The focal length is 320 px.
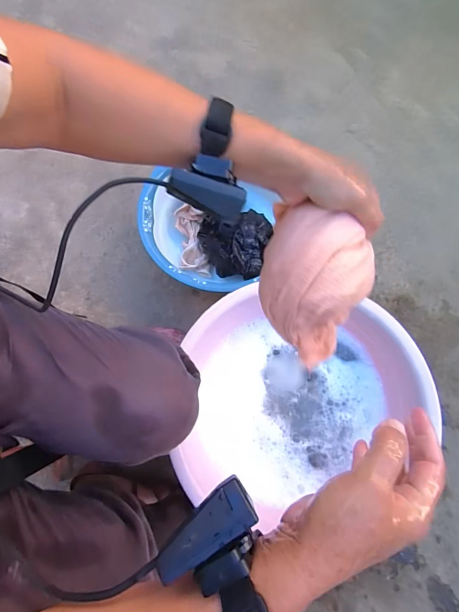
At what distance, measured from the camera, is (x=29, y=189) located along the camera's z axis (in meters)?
0.939

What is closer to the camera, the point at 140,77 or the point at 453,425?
the point at 140,77

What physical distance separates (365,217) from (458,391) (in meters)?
0.630

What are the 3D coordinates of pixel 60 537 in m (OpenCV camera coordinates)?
(-0.162, 0.222, 0.310)

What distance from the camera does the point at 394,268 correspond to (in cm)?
82.0

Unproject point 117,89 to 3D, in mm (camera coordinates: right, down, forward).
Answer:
(-89, -171, 256)

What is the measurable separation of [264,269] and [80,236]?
0.676 m

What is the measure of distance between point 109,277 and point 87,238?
0.130m

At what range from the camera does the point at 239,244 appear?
2.318 feet

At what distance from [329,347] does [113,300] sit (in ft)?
1.958

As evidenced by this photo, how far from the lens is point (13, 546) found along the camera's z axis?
0.291 meters

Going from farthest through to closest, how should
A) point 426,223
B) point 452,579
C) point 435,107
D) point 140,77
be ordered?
1. point 435,107
2. point 426,223
3. point 452,579
4. point 140,77

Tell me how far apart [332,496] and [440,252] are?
2.689 feet

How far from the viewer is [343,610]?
2.059 feet

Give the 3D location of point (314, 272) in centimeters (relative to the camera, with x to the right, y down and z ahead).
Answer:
(8.2, -3.2, 31.5)

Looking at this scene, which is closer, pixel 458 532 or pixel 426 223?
pixel 458 532

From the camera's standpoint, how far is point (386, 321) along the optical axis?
1.933 ft

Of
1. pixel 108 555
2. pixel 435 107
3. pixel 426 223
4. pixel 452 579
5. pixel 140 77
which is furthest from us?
pixel 435 107

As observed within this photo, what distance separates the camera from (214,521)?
0.210 metres

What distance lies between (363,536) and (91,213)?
902 mm

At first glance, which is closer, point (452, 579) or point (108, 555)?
point (108, 555)

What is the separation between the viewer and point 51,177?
937 mm

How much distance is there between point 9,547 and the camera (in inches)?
11.43
